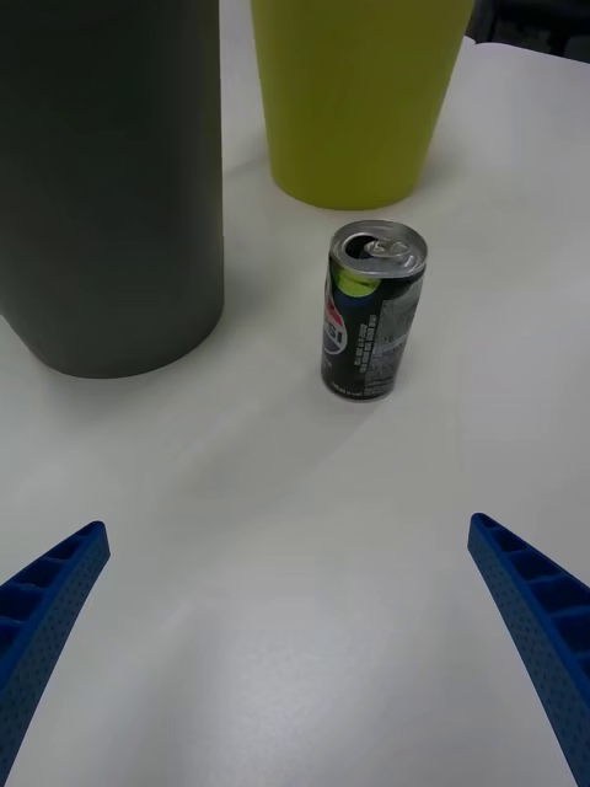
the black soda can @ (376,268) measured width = 5 cm
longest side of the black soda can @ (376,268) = 11 cm
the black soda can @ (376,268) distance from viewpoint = 25 cm
